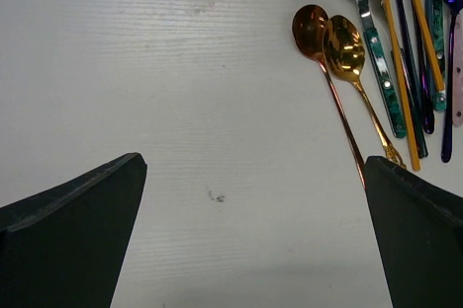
Which direction of camera yaw, right or left, would take the teal handle at (376, 52) farther from the middle of the image?
left
Would it be wrong to say the gripper is to the left of the teal handle at (376, 52) in the wrist camera image?
no
